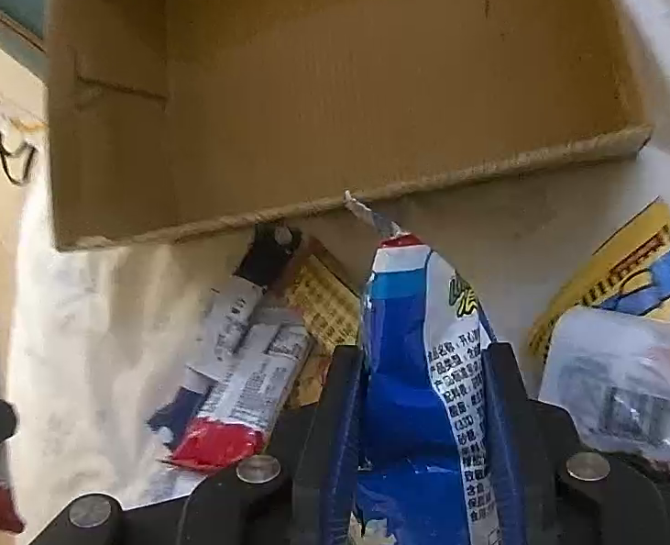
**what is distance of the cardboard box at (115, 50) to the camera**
About 312 millimeters from the camera.

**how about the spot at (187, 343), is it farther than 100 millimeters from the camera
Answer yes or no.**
yes

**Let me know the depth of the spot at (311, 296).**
Depth: 271 millimeters.

